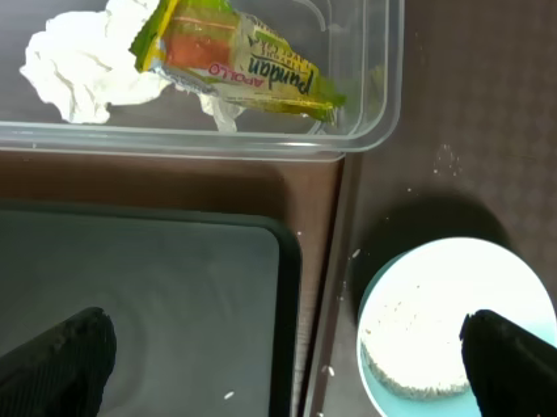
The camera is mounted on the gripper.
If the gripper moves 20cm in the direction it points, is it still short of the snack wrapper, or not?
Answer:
No
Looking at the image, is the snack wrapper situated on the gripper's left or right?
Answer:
left
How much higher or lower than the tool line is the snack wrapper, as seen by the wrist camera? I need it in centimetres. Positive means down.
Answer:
-3.9
